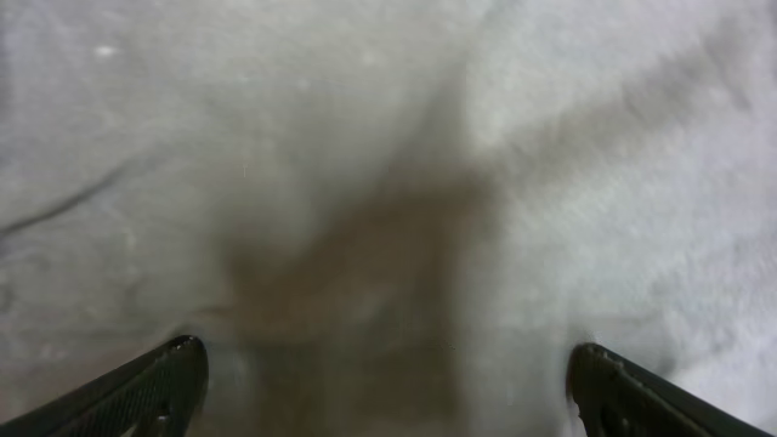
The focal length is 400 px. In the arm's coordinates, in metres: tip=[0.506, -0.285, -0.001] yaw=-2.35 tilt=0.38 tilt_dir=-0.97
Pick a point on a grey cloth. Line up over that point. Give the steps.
Grey cloth: pixel (403, 192)
Spot straight below the gripper: (384, 349)
Offset right in the picture ~ 0.004 m
Offset up in the picture ~ 0.040 m
Picture right, in the arm's axes = (cos(yaw), sin(yaw)) = (cos(-2.35), sin(-2.35)) = (-0.703, -0.711)
Picture up, in the arm's axes = (-sin(yaw), cos(yaw)) = (0.711, -0.703)
Move = offset right * picture right + offset up * picture up = 0.004 * (-0.703, -0.711) + 0.040 * (0.711, -0.703) = (0.026, -0.031) m
Target = tip + move = (0.506, -0.285) + (0.026, -0.031) = (0.532, -0.316) m
Length of the move = sqrt(0.026**2 + (-0.031)**2) = 0.040 m
Lined up before moving (within 0.02 m)? 0.040 >= 0.02, so no
